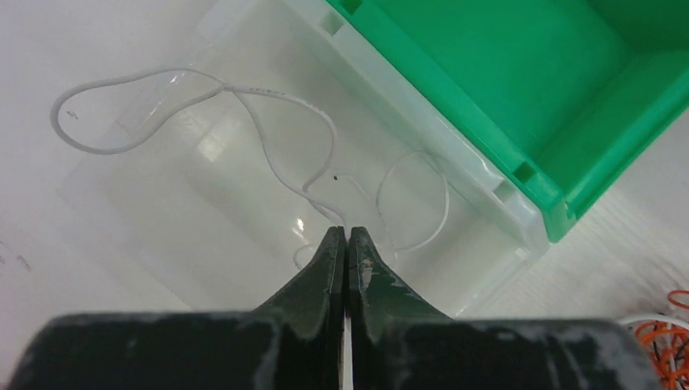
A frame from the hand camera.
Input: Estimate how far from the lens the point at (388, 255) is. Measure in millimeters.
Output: 241mm.
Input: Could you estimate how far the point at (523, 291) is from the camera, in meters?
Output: 0.245m.
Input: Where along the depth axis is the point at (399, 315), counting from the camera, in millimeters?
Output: 76mm.
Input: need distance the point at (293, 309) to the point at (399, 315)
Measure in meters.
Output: 0.020m.
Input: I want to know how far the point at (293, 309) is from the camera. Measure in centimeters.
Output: 7.9cm.
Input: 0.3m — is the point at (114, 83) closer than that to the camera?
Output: Yes.
